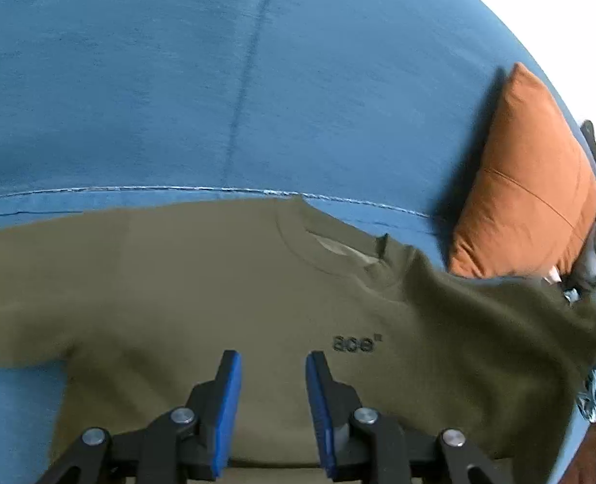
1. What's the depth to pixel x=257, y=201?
36.9 centimeters
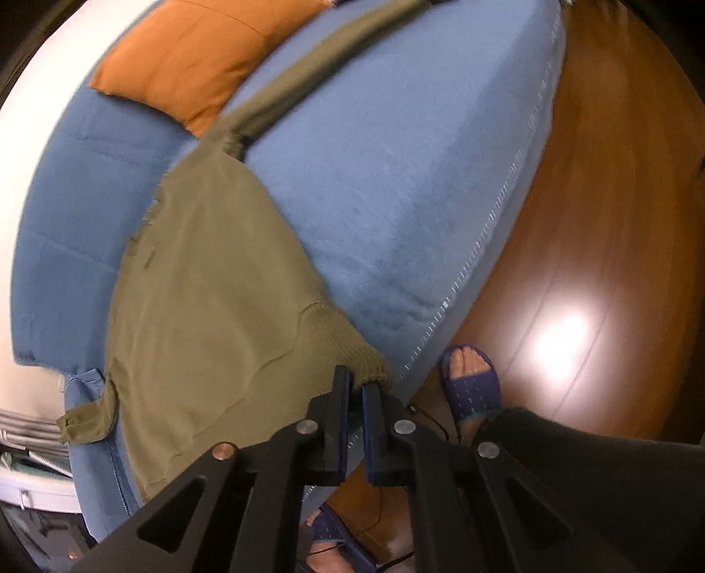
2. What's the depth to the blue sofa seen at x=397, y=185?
13.6 centimeters
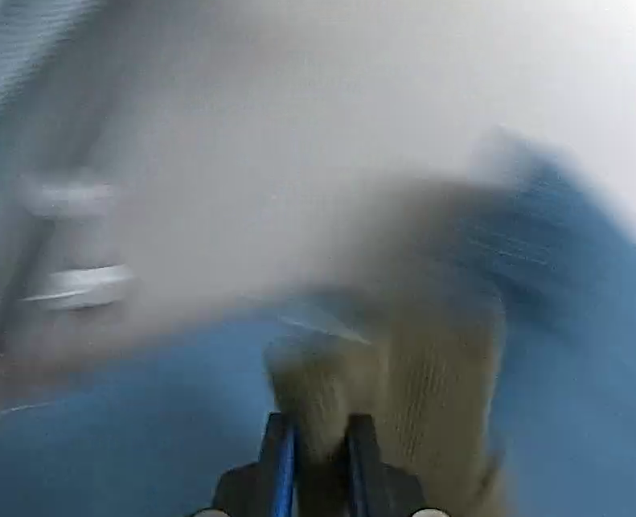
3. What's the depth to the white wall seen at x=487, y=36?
48.5 centimeters
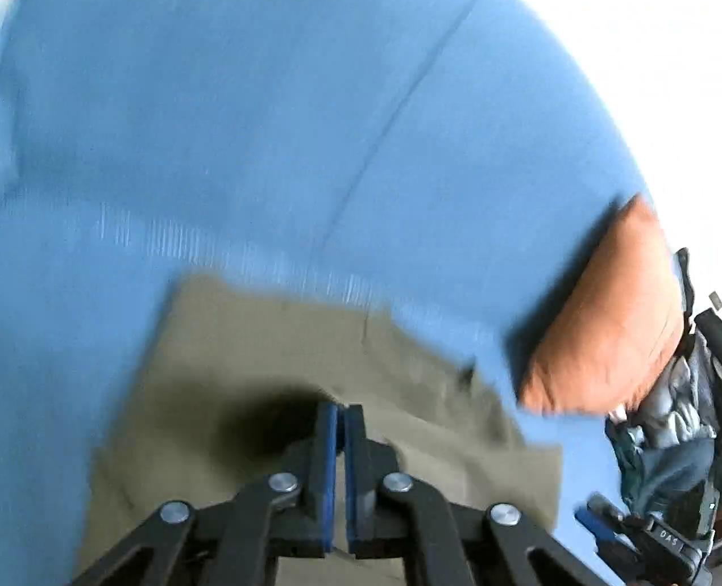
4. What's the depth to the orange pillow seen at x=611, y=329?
49.1 centimeters
